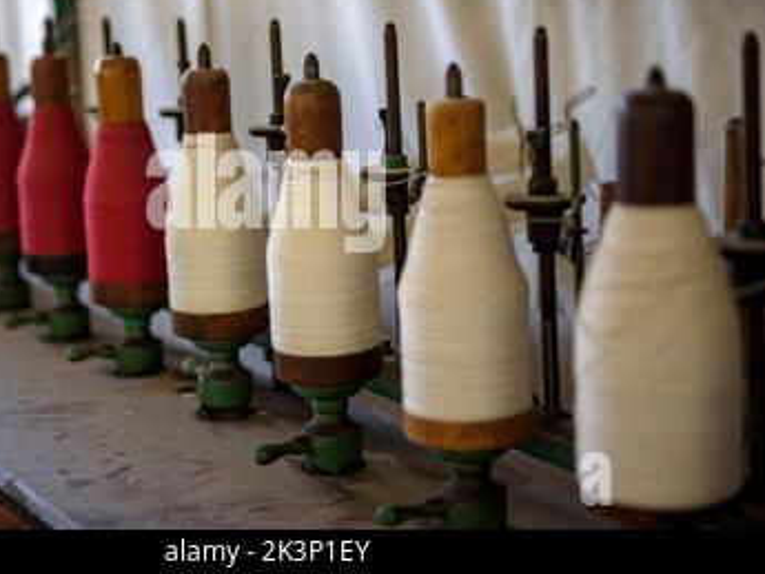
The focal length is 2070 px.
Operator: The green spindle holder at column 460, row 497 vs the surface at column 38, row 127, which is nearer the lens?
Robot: green spindle holder at column 460, row 497
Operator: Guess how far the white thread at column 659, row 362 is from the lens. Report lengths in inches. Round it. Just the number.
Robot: 47
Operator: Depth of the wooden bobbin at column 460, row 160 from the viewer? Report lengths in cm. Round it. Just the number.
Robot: 130
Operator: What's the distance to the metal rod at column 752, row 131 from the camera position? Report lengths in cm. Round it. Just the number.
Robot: 124
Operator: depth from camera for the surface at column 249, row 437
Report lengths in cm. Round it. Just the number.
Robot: 157
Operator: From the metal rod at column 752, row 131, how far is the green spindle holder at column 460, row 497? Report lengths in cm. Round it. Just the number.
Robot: 30
